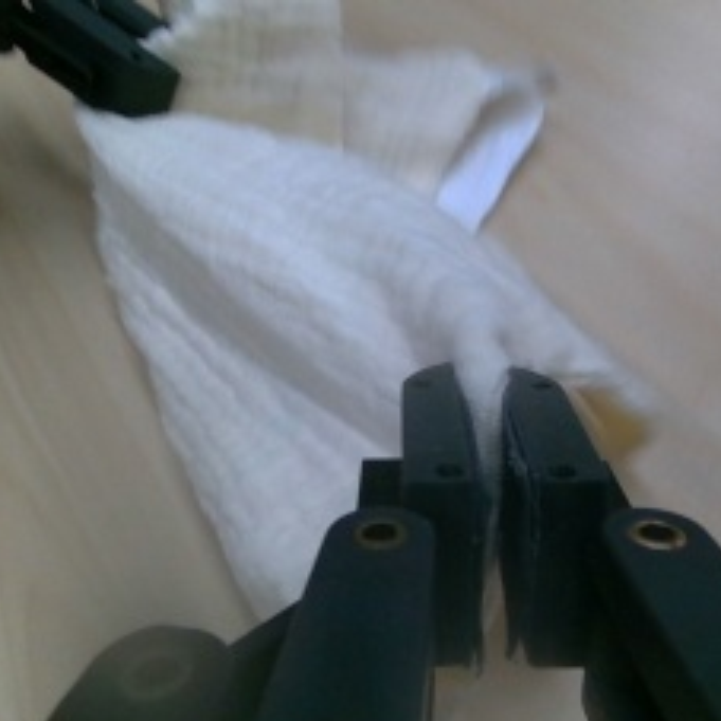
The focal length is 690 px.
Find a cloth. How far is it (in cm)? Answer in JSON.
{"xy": [306, 284], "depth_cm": 16.1}
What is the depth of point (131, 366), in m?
0.206
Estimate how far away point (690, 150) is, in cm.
24.1
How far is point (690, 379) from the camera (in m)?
0.187
